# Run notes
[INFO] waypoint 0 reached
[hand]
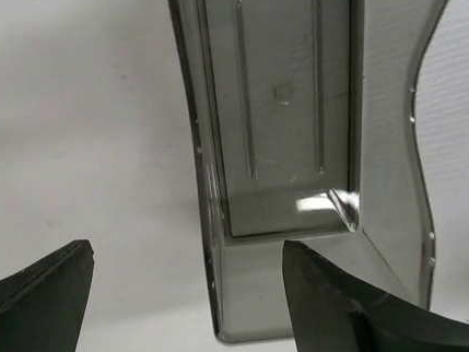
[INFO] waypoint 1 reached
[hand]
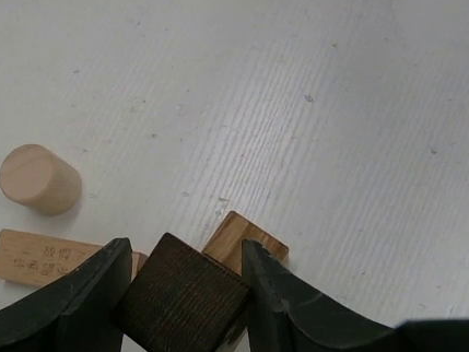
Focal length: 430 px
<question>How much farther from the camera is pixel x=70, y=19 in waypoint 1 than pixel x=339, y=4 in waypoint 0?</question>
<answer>71 millimetres.</answer>
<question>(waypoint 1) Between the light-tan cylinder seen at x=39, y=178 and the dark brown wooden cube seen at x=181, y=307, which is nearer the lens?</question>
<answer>The dark brown wooden cube.</answer>
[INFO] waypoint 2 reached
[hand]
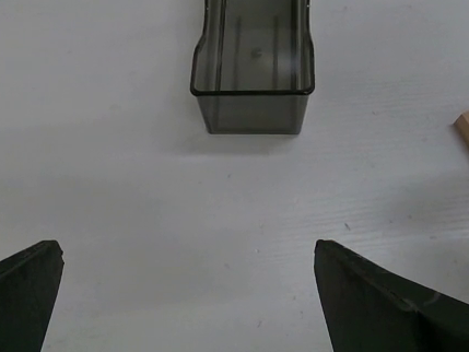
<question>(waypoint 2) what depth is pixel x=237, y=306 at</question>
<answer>About 290 millimetres.</answer>
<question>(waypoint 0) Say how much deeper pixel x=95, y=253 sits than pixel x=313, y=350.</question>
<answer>About 106 millimetres.</answer>
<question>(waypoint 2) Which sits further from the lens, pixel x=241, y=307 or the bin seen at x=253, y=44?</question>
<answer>The bin seen at x=253, y=44.</answer>
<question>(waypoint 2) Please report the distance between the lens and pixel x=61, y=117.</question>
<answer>About 355 millimetres.</answer>
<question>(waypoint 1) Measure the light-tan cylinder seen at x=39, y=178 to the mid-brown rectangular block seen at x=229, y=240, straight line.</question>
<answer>About 93 millimetres.</answer>
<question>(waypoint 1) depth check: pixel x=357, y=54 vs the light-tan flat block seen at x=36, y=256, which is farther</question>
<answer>Pixel x=357, y=54.</answer>
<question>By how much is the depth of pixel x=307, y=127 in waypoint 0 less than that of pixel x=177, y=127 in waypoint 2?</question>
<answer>146 millimetres.</answer>
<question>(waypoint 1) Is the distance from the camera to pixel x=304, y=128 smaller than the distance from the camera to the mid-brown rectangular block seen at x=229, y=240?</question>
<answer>No.</answer>
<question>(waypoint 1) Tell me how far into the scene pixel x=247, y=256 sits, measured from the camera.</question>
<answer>About 132 millimetres.</answer>
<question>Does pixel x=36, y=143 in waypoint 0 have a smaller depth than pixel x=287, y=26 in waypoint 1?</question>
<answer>Yes.</answer>
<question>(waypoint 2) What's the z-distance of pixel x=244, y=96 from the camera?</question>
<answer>About 282 millimetres.</answer>
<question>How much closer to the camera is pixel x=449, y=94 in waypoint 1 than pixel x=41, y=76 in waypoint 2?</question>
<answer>157 millimetres.</answer>
